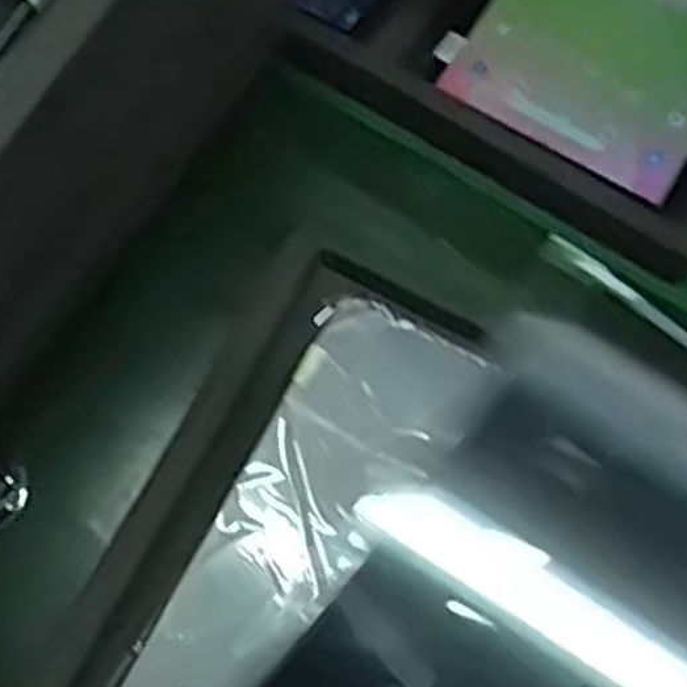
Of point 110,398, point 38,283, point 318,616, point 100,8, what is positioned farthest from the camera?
point 110,398

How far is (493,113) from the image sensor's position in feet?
2.10

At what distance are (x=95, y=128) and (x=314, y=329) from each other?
0.19 m

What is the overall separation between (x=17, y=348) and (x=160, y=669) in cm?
19.4

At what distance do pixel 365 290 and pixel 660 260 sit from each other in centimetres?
17.6

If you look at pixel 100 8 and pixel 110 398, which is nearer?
pixel 100 8

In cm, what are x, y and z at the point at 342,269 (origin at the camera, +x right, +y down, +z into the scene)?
(-0.1, -4.1, 58.8)

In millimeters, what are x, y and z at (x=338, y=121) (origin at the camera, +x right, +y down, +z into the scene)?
(-4, -125, 595)

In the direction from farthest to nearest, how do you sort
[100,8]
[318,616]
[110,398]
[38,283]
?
[110,398] > [318,616] > [38,283] > [100,8]

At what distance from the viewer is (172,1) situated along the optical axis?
16.45 inches

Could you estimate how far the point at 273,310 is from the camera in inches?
22.72

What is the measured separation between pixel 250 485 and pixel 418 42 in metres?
0.29

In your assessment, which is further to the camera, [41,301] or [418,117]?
[418,117]

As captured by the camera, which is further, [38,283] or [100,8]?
[38,283]

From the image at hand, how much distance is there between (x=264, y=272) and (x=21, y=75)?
0.738 ft

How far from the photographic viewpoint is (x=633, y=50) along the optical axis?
26.41 inches

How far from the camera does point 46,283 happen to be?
472 millimetres

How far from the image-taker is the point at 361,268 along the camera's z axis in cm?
59.1

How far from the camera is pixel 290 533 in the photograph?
0.56m

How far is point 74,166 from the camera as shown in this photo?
17.03 inches

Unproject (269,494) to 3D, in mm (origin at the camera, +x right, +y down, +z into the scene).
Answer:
(-41, 83, 566)

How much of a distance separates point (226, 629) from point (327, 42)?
33.3cm

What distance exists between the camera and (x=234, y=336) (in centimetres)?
58.0
